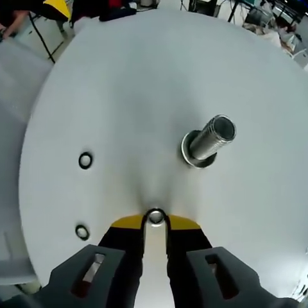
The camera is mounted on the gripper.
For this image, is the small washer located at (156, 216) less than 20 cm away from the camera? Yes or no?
yes
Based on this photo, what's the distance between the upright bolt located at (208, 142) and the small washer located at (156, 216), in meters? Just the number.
0.078
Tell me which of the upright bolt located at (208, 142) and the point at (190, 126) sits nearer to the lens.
upright bolt located at (208, 142)
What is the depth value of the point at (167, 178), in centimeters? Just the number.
12.4
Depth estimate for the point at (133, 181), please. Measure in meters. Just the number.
0.123
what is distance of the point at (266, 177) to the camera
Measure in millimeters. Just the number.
123
